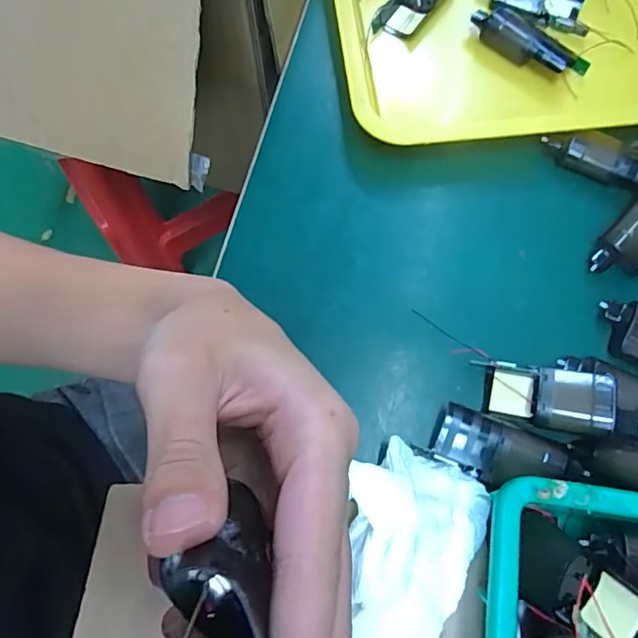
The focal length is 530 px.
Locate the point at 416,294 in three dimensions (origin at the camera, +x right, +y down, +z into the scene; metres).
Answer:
(0.067, -0.017, 0.353)

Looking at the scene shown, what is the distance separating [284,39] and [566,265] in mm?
282

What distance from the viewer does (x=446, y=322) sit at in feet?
1.138

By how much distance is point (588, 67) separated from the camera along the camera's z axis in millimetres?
403

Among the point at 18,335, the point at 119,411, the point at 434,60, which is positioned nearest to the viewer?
the point at 18,335

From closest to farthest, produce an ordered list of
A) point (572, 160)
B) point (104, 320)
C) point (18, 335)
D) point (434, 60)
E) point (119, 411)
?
point (104, 320) < point (18, 335) < point (572, 160) < point (434, 60) < point (119, 411)

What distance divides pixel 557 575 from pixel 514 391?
0.105 metres

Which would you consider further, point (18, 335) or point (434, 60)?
point (434, 60)

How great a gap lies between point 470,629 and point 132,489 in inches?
8.30

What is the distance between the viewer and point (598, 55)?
1.327 feet

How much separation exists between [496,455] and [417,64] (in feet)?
1.046

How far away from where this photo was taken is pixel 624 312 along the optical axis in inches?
13.24

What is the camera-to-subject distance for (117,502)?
0.324 m

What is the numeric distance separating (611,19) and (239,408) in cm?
46.8

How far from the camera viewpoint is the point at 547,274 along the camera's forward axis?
36.4 cm

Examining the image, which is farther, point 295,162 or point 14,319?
point 295,162

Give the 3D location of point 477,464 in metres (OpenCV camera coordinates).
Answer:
(0.096, 0.087, 0.314)

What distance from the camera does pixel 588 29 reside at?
0.410 metres

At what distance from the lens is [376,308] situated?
357 mm

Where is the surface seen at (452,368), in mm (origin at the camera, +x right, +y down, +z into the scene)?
(88, 32, 339)

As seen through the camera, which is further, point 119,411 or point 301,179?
point 119,411

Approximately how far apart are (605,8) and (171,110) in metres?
0.379

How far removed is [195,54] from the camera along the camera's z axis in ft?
1.083
